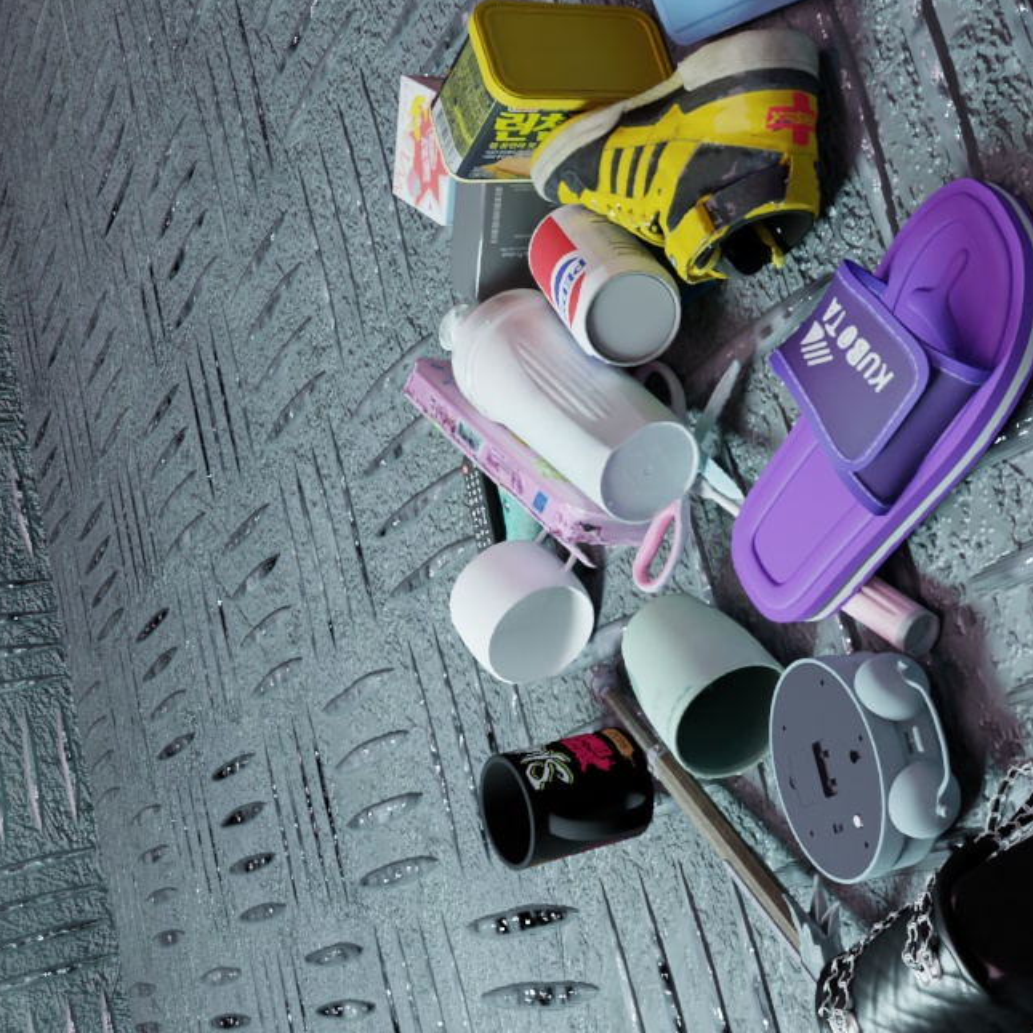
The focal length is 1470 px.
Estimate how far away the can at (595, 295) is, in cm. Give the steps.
Opposite edges: (550, 211), (659, 356)
Physical span across the line of sight ≈ 11.6 cm
Apparent span = √((659 − 550)² + (356 − 211)²) = 181 px
Depth = focal length × physical span / apparent span = 1470 × 11.6 / 181 = 94.2 cm
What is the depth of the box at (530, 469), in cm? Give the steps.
Opposite edges: (411, 373), (632, 547)
Physical span across the line of sight ≈ 20.3 cm
Apparent span = √((632 − 411)² + (547 − 373)²) = 281 px
Depth = focal length × physical span / apparent span = 1470 × 20.3 / 281 = 106.2 cm
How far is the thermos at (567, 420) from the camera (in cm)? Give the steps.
Opposite edges: (454, 307), (676, 501)
Physical span across the line of sight ≈ 19.4 cm
Apparent span = √((676 − 454)² + (501 − 307)²) = 295 px
Depth = focal length × physical span / apparent span = 1470 × 19.4 / 295 = 96.7 cm
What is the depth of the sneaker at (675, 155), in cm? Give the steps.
Opposite edges: (528, 161), (819, 159)
Physical span across the line of sight ≈ 17.4 cm
Apparent span = √((819 − 528)² + (161 − 159)²) = 291 px
Depth = focal length × physical span / apparent span = 1470 × 17.4 / 291 = 87.9 cm
